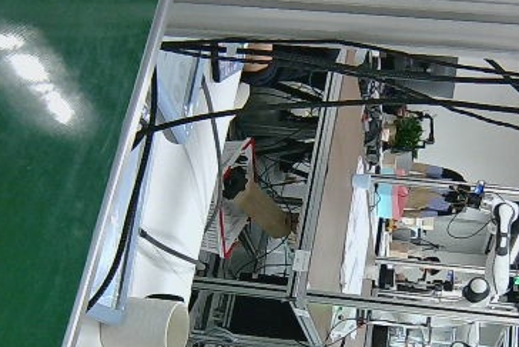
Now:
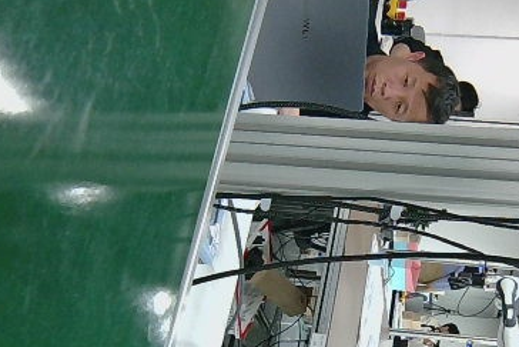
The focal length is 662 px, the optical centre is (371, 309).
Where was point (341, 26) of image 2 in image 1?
out of view
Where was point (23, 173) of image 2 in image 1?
out of view
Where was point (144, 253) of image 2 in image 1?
[103, 20]
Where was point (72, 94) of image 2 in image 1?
out of view
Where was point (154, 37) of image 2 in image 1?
out of view
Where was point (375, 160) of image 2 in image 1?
[340, 2]
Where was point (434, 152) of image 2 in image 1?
out of view
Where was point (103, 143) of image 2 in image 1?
out of view
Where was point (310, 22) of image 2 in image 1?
out of view
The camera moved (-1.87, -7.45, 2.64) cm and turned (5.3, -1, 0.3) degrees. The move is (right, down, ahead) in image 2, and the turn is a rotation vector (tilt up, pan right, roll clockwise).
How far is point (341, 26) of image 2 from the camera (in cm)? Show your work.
Same point in image 1: out of view, so can't triangulate
Depth: about 118.8 cm
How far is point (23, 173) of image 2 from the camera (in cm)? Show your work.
Same point in image 1: out of view, so can't triangulate
Depth: about 18.3 cm
